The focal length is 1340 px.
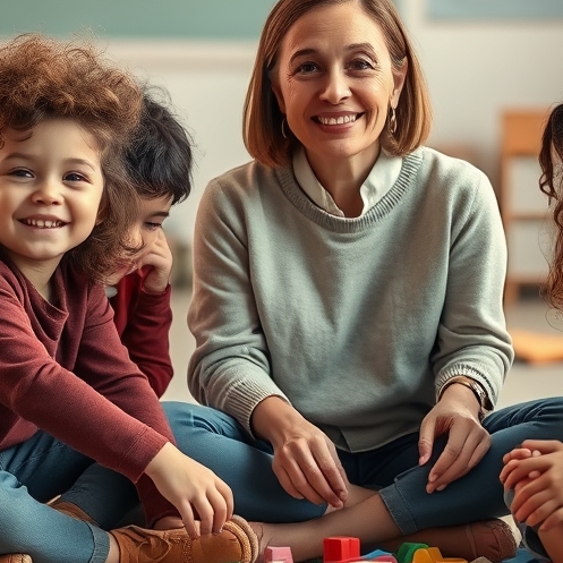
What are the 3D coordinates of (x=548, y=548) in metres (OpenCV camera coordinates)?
(0.25, 0.25, 1.26)

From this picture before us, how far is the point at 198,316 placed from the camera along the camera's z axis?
1.61 m

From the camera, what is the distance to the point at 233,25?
15.3 ft

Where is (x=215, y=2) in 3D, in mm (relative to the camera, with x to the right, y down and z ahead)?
(-229, -971, 4654)

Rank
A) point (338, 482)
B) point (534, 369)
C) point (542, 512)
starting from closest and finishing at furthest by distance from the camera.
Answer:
1. point (542, 512)
2. point (338, 482)
3. point (534, 369)

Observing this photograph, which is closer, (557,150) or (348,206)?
(557,150)

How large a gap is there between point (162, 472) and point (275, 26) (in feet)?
1.95

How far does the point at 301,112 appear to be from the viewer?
1.53 m

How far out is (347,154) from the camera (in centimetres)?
155

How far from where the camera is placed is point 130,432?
127cm

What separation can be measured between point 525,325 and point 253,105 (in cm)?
215

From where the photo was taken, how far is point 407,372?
1553 mm

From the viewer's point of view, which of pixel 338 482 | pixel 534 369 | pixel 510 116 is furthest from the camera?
pixel 510 116

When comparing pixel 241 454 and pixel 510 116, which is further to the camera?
pixel 510 116

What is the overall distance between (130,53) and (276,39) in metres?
3.14

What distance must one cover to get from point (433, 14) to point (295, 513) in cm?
339

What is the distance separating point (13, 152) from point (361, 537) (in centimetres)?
56

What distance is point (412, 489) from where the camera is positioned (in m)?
1.46

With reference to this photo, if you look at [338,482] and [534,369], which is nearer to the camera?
[338,482]

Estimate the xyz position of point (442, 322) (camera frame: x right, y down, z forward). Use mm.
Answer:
(191, 48, 1577)

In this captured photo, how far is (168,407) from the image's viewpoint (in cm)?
153

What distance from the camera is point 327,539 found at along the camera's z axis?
1371 millimetres

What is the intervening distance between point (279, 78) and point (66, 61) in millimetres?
277
